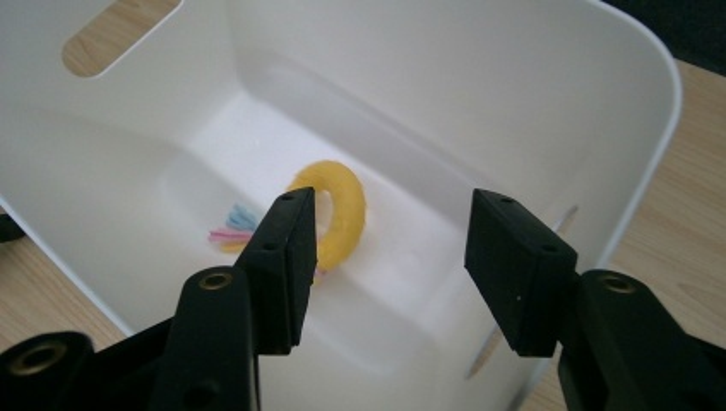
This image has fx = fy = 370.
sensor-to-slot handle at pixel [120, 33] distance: 34.5 cm
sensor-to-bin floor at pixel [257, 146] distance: 29.1 cm
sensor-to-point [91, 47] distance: 34.1 cm
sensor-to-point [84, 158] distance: 21.8 cm
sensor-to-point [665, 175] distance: 26.1 cm
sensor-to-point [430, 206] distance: 26.4 cm
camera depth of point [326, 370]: 23.3 cm
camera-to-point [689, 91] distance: 28.3 cm
